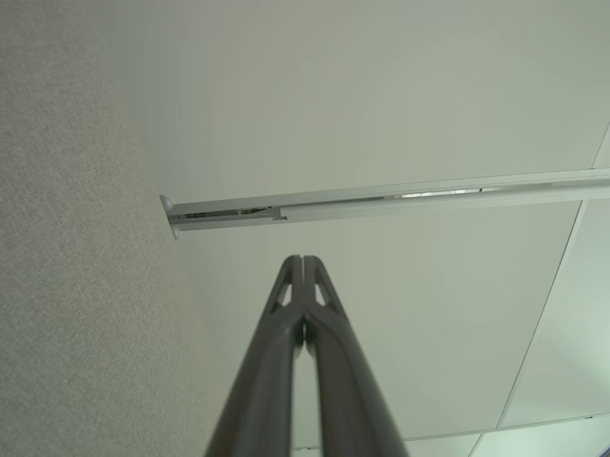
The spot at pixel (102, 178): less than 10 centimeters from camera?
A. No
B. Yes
A
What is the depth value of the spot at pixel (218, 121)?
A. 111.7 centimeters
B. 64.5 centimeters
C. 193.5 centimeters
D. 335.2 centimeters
B
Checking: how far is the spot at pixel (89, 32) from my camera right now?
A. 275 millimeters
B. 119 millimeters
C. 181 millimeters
A
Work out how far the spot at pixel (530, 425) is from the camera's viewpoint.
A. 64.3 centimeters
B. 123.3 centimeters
B
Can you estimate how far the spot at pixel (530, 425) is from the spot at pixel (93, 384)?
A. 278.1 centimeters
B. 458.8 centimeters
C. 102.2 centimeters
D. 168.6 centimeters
D
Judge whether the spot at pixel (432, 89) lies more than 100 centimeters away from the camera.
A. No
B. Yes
A
